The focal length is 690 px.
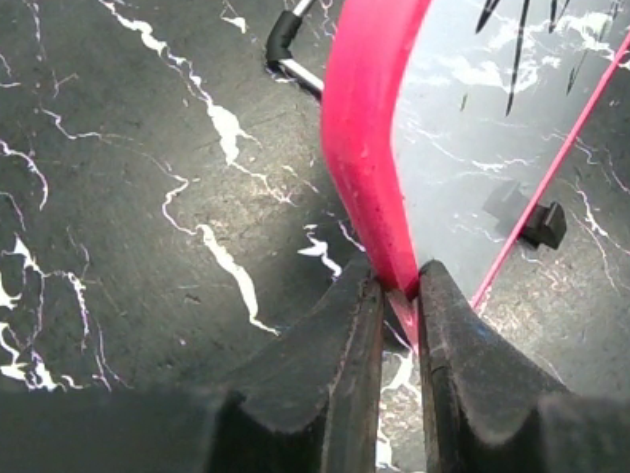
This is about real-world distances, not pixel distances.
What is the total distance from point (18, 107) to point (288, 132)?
11.8 cm

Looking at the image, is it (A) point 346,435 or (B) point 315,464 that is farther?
(A) point 346,435

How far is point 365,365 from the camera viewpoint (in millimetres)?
108

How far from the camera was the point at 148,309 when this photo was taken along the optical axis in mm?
316

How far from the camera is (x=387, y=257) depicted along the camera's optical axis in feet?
0.357

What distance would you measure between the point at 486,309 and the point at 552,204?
0.208ft

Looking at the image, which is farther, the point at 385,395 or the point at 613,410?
the point at 385,395

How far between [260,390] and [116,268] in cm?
24.9

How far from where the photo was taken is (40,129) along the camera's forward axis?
31.7 cm

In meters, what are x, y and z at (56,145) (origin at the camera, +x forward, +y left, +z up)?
(0.318, 0.112, 0.041)

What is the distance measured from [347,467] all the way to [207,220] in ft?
0.803

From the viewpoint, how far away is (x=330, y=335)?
100 millimetres

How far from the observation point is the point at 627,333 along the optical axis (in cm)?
34.2

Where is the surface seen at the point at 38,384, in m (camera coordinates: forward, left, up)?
(0.309, 0.113, -0.061)

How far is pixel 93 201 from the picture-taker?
31.8 cm

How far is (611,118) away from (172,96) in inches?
8.94

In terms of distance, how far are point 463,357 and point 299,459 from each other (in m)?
0.043

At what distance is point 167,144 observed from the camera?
1.061 feet

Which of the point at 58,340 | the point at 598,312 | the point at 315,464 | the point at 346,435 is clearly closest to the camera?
the point at 315,464

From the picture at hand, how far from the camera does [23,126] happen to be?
1.039 feet

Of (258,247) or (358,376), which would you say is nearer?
(358,376)

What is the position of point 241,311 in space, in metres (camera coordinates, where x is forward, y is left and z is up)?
(0.321, 0.032, -0.033)

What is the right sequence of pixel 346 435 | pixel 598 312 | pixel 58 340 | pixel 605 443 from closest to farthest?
pixel 605 443 → pixel 346 435 → pixel 58 340 → pixel 598 312
